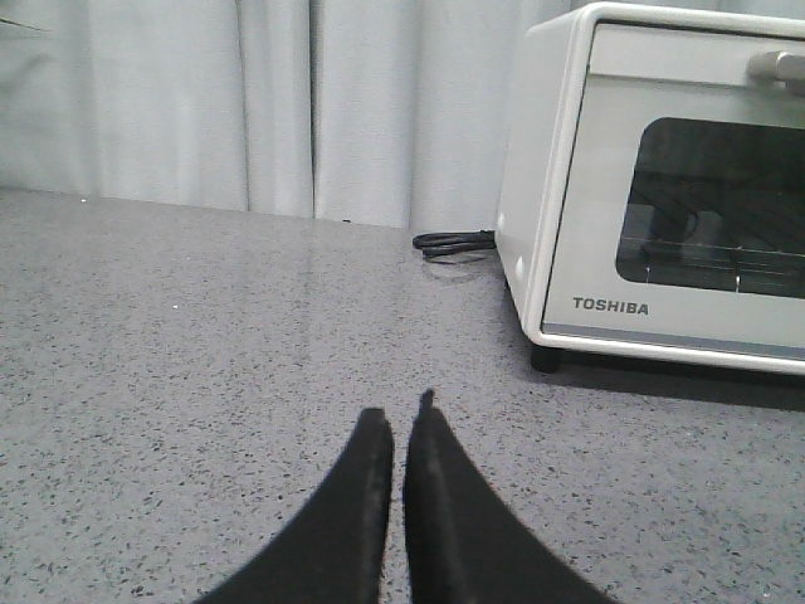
Getting the fingertips onto the handle @ (x=780, y=66) requires moving 17.5 centimetres right, 6.2 centimetres up and 20.0 centimetres forward.
